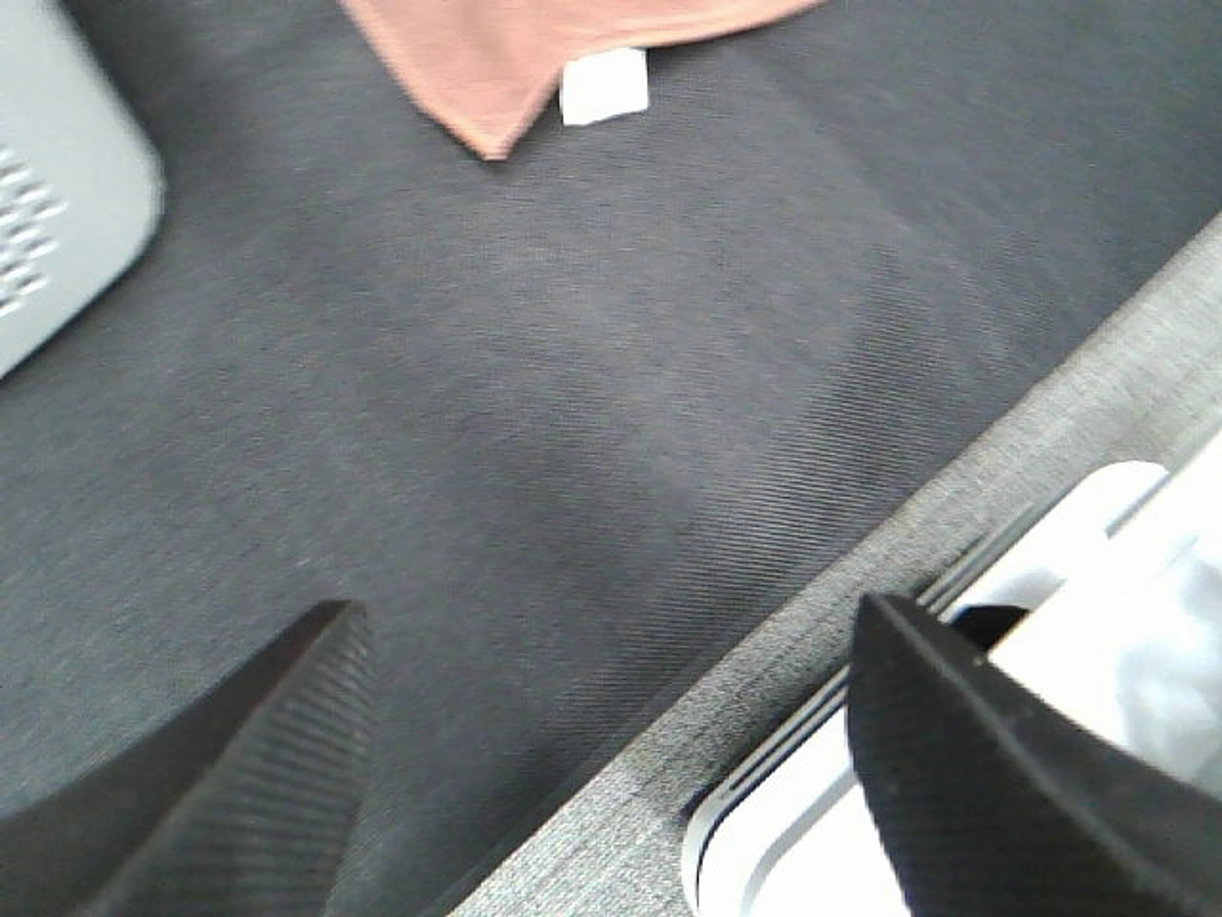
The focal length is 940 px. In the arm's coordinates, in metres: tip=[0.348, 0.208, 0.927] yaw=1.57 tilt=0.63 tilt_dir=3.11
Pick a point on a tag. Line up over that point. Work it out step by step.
Tag: pixel (606, 86)
Spot straight below the gripper: (580, 668)
Gap right in the image ≈ 0.007 m
Gap up in the image ≈ 0.219 m
Image right, in the arm's axes = (cos(yaw), sin(yaw)) = (cos(1.57), sin(1.57)) = (0.001, 1.000)
Image up, in the arm's axes = (-sin(yaw), cos(yaw)) = (-1.000, 0.001)
Move = gap right · image right + gap up · image up = 0.007 · (0.001, 1.000) + 0.219 · (-1.000, 0.001) = (-0.219, 0.007) m
Target = tip + move = (0.348, 0.208) + (-0.219, 0.007) = (0.129, 0.215) m
Length of the move = √((-0.219)² + 0.007²) = 0.219 m
Already lined up (within 0.02 m)? 0.219 ≥ 0.02, so no
